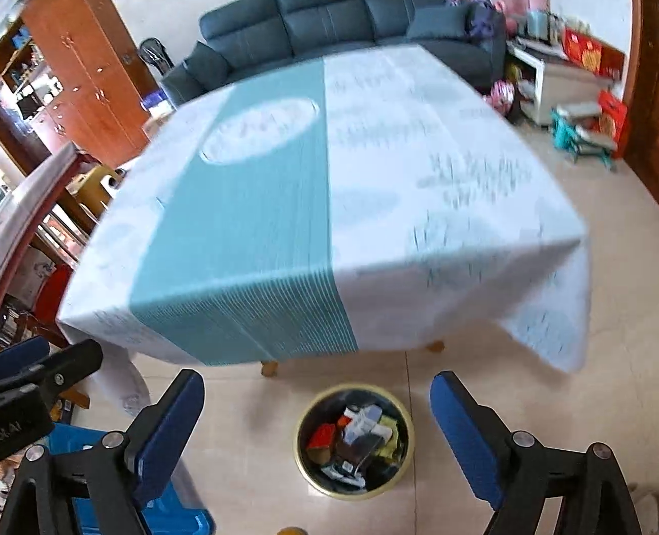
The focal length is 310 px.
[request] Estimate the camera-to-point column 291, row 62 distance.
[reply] 1935 millimetres
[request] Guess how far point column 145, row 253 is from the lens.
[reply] 355 millimetres
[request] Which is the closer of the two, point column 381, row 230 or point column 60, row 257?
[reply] point column 381, row 230
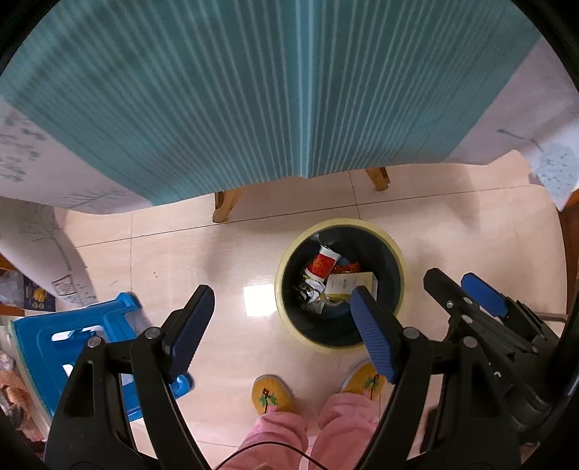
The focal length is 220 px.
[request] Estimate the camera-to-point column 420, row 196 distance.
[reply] 687 millimetres
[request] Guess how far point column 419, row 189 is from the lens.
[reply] 693 millimetres
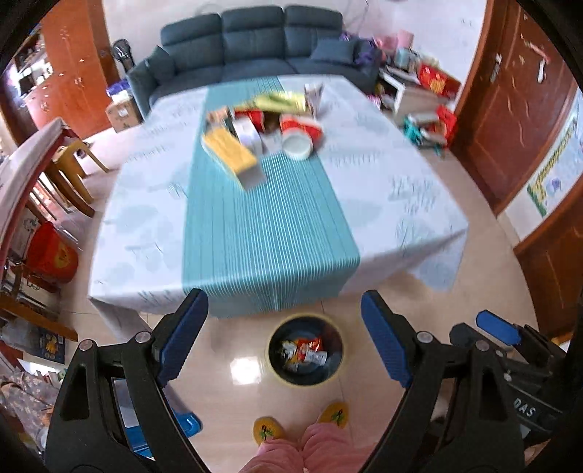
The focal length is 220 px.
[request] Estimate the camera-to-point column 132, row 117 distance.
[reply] 1762 millimetres
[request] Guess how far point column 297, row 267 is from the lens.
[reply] 286 millimetres
